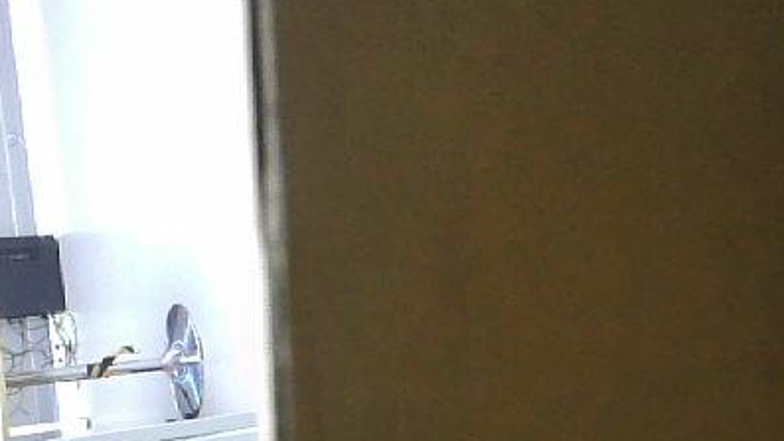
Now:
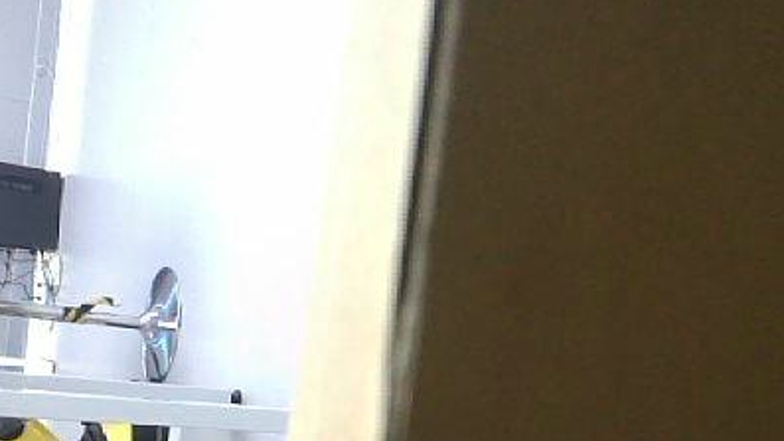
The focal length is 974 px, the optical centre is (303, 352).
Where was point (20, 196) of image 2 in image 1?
[20, 266]
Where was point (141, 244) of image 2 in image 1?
[146, 287]
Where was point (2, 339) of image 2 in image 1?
[34, 407]
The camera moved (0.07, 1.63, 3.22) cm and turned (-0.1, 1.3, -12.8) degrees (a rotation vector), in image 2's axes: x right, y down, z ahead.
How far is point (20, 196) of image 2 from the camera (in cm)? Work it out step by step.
Match in image 1: (20, 266)
Lens distortion: small
With the camera's turn undone = (20, 266) rotated by (0.1, -1.3, 12.8) degrees = (23, 200)
Parallax in y = 200 - 196 = 4 px, too small to triangulate
Depth by eye ≈ 536.3 cm
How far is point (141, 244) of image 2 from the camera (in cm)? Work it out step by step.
Match in image 1: (146, 287)
Lens distortion: small
With the camera's turn undone = (146, 287) rotated by (0.1, -1.3, 12.8) degrees = (142, 249)
Parallax in y = 249 - 244 = 5 px, too small to triangulate
Depth by eye ≈ 410.0 cm
